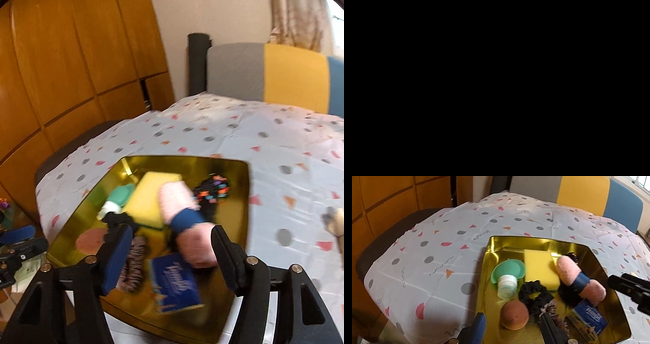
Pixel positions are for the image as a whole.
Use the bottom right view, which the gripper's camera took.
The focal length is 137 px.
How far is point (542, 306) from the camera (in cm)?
22.8
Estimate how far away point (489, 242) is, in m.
0.309
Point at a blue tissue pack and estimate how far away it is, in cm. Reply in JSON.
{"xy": [588, 321], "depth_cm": 20.7}
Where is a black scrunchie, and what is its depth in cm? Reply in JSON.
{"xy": [535, 297], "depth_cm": 23.5}
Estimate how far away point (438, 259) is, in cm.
32.4
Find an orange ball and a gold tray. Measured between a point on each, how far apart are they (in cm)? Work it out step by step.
Orange ball: at (514, 314), depth ≈ 18.8 cm
Gold tray: at (614, 301), depth ≈ 23.2 cm
Offset across the image ≈ 21.4 cm
Depth offset = 23.2 − 18.8 = 4.4 cm
Straight-line distance = √(offset across the image² + depth offset²) = √(21.4² + 4.4²) = 21.8 cm
